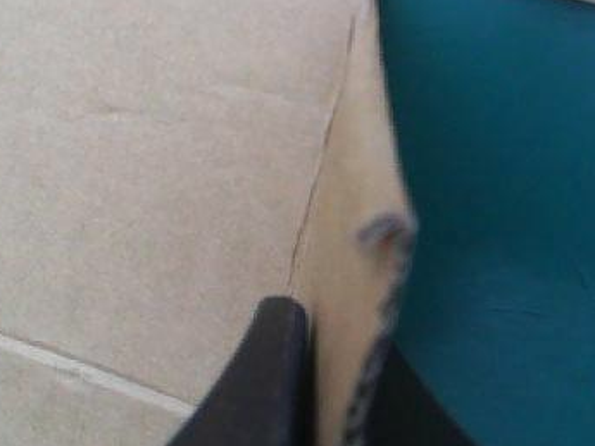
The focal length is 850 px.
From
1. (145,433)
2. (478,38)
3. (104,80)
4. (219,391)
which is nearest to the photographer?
(219,391)

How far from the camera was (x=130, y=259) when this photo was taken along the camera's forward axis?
6.67 inches

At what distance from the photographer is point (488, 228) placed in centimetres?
14.7

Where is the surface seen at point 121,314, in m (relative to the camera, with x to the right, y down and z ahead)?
(-0.035, 0.018, 0.175)

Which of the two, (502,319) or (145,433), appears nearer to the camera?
(502,319)

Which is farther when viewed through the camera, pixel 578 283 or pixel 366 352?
pixel 578 283

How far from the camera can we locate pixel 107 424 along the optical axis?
7.30 inches

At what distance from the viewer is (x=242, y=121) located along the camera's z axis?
15.2 cm

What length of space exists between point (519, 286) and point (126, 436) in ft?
0.291

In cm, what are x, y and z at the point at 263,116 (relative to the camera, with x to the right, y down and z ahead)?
(-0.6, -1.9, 15.1)

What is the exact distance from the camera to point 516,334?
0.153 meters

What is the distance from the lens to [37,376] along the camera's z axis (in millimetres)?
186

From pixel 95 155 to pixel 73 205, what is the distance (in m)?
0.012

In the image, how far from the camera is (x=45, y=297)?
17.9cm

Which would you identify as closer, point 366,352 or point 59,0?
point 366,352

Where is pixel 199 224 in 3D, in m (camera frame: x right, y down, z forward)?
(-0.019, 0.000, 0.162)

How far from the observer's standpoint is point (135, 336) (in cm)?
17.6

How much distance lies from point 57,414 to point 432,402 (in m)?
0.118

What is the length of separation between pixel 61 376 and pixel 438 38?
0.107 m

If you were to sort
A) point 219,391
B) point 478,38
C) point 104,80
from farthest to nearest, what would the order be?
1. point 104,80
2. point 478,38
3. point 219,391

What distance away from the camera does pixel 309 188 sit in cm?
15.3

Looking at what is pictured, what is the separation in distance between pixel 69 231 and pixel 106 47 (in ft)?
0.128

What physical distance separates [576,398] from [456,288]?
2.8 centimetres
